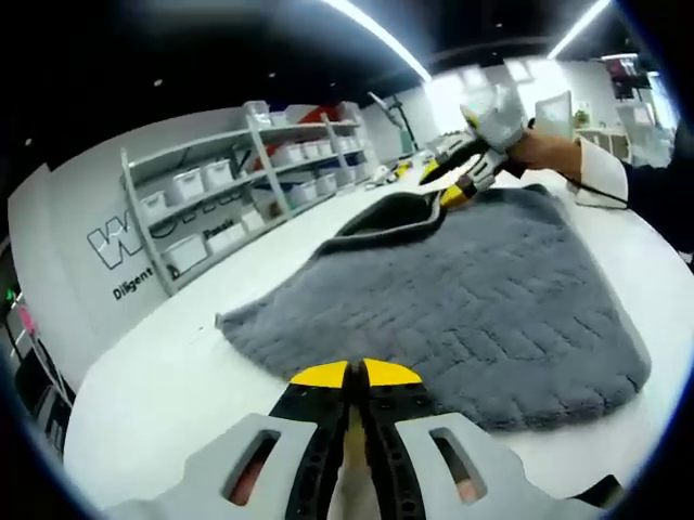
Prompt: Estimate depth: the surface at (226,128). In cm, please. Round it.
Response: 246cm

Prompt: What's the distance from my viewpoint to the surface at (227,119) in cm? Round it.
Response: 246cm

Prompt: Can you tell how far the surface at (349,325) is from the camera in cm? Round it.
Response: 16cm

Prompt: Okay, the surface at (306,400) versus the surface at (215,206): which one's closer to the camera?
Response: The surface at (306,400)

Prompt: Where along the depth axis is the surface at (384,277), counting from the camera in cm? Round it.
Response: 21cm

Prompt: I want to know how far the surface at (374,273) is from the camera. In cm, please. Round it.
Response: 22cm

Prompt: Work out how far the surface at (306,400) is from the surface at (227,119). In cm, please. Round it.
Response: 355cm

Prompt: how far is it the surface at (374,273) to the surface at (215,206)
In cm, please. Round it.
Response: 277cm

